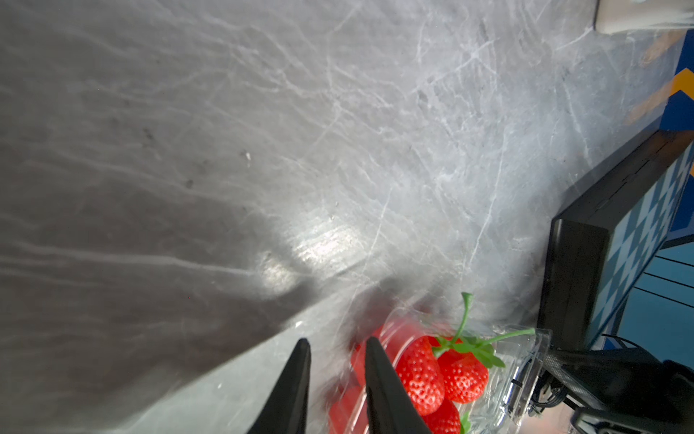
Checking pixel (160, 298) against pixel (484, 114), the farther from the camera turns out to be pixel (484, 114).
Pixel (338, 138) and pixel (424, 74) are 5.2 cm apart.
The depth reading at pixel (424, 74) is 11.0 cm.
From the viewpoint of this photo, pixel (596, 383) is 21.9 cm away.
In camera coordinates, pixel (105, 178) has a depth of 6.5 cm.
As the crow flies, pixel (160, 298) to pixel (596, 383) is 34.2 cm.
